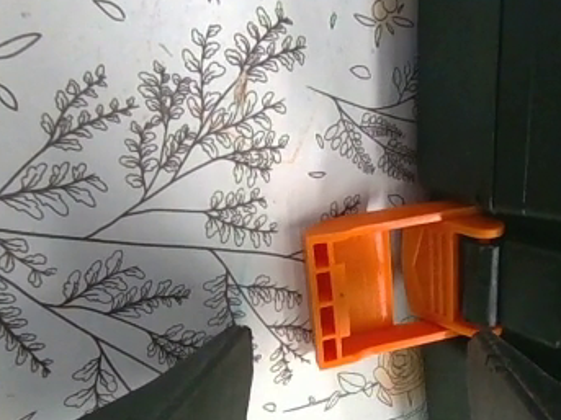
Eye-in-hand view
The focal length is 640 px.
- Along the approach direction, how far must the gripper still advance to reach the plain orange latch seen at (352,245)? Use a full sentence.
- Along the gripper's pointing direction, the plain orange latch lies ahead of the fingertips by 25mm.
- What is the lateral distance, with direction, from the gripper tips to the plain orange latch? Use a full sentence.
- I need to move sideways to line up with the plain orange latch, and the move is 1mm to the left.
